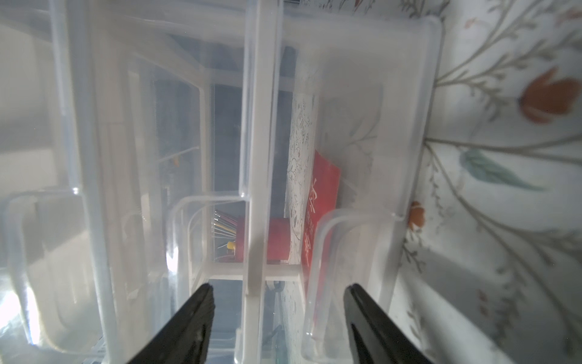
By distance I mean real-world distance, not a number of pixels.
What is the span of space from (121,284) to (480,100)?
0.537 ft

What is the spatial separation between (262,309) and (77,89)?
0.371ft

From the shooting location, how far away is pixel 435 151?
0.262 ft

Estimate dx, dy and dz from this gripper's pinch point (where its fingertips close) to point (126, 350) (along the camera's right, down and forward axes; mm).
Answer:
(-82, 33, 12)

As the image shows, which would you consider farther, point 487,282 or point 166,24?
point 166,24

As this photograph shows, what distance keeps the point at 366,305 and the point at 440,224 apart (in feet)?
0.130

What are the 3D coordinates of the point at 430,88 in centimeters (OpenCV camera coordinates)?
(6.1, -3.5, 8.4)

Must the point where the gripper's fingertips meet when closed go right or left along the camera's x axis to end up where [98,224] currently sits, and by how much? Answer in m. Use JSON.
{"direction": "left", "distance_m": 0.080}

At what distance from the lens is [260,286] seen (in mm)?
92

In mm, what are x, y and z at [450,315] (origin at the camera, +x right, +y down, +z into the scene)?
(58, 44, 70)

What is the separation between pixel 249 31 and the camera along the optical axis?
0.248 ft

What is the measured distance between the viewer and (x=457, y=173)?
7.1 centimetres

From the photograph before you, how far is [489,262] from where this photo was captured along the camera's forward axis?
0.195ft

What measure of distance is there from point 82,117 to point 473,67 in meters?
0.141

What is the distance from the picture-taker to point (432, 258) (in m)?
0.079

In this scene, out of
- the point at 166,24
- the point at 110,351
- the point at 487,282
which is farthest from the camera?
the point at 110,351

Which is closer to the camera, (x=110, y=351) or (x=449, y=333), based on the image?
(x=449, y=333)

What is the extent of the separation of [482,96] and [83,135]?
0.141m

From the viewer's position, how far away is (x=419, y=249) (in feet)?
0.282

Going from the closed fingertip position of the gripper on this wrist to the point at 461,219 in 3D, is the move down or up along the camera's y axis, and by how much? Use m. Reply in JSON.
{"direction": "up", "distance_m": 0.038}

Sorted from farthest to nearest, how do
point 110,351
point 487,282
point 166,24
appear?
point 110,351
point 166,24
point 487,282

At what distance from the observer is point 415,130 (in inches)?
3.50

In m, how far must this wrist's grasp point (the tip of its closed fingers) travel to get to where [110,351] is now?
0.092

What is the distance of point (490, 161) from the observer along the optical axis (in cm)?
6.1

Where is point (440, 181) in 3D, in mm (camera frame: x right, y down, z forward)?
(60, 1, 77)

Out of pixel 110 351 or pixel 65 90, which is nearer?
pixel 65 90

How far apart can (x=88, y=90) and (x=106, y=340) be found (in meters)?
0.109
